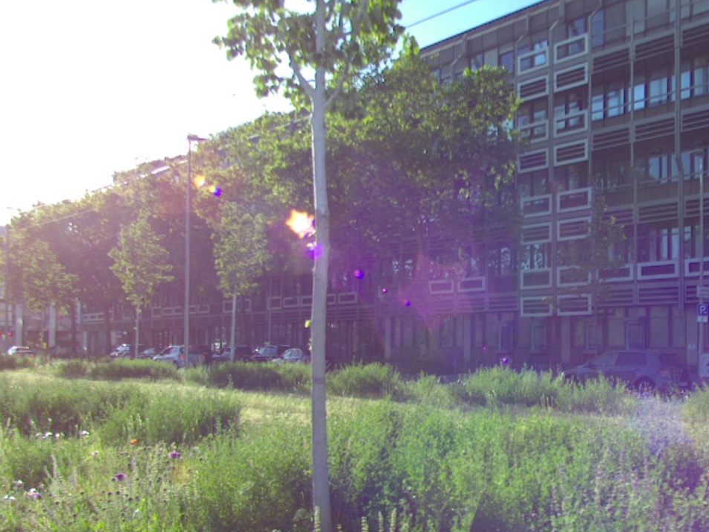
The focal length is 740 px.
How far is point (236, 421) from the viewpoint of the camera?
1014cm

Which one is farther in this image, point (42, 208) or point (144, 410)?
point (42, 208)

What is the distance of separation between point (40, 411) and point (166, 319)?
7092 centimetres

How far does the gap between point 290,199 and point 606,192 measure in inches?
659

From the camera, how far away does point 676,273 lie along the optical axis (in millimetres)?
34279

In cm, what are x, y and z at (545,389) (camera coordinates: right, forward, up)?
(382, 1436, -239)

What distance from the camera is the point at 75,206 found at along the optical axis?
7310 centimetres

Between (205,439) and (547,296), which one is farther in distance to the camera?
(547,296)

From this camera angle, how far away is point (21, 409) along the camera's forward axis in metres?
11.4

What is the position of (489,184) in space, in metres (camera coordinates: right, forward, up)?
(6.90, 37.40, 4.00)

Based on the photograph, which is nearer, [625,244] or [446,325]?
[625,244]

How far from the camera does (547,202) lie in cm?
4203

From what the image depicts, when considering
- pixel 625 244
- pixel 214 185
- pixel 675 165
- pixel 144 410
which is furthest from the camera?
pixel 214 185

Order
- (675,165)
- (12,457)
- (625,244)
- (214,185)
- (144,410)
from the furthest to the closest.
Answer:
1. (214,185)
2. (625,244)
3. (675,165)
4. (144,410)
5. (12,457)

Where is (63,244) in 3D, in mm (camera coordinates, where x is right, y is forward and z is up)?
(-25584, 70855, 1680)

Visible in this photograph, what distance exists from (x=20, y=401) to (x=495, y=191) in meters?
32.2

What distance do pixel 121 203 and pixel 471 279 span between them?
110 ft

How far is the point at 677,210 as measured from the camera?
34.6 m

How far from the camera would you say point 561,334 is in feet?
132

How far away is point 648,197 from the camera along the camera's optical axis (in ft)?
121

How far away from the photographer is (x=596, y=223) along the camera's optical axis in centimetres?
3165

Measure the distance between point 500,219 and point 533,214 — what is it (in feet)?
8.60

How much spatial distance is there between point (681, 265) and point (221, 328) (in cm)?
5027
